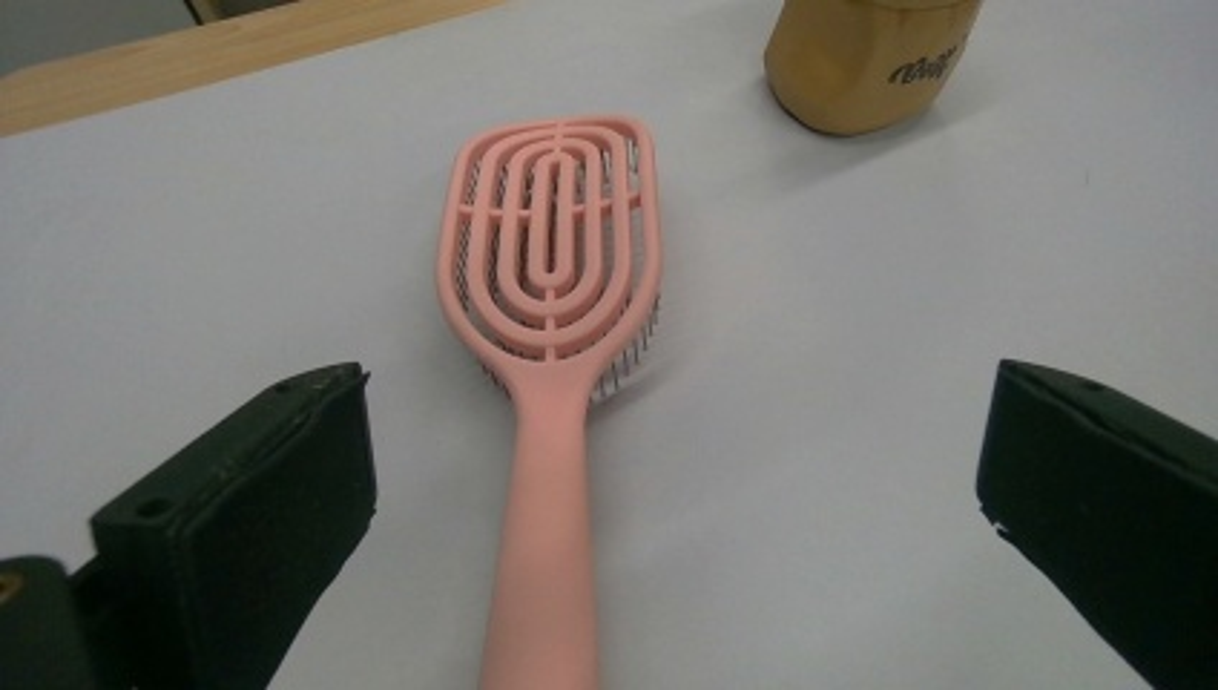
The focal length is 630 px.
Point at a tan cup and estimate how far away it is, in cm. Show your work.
Position in the image: (860, 53)
Endpoints: (765, 67), (952, 67)
Apparent size = 952 - 765 = 187 px
Real size: about 7.8 cm
Distance from the camera = focal length * real size / apparent size = 630 * 7.8 / 187 = 26.3 cm
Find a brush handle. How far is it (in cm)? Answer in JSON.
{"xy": [538, 654], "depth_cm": 14.0}
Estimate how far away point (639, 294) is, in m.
0.19
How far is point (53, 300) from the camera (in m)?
0.23
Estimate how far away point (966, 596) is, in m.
0.18
